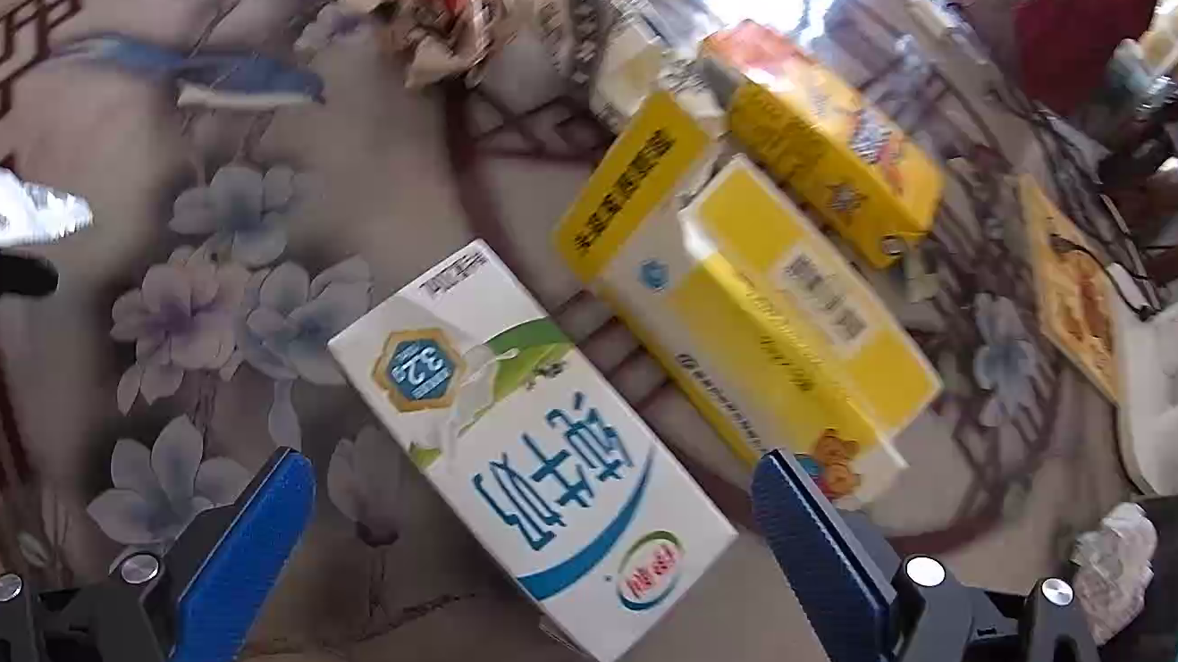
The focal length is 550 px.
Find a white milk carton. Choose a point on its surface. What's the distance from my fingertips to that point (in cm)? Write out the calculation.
Where the fingertips would meet: at (538, 455), depth: about 12.9 cm
White milk carton: at (533, 444), depth: about 13.3 cm
Ahead = object depth - fingertip depth = 13.3 - 12.9 = 0.4 cm
Right of the fingertips: about -0.1 cm
Down from the fingertips: about -0.2 cm
Straight-line distance = sqrt(ahead^2 + right^2 + down^2) = sqrt(0.4^2 + (-0.1)^2 + (-0.2)^2) = 0.5 cm
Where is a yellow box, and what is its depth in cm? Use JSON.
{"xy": [774, 328], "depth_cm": 15.7}
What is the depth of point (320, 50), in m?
0.231
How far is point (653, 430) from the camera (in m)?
0.180
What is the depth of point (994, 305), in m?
0.238
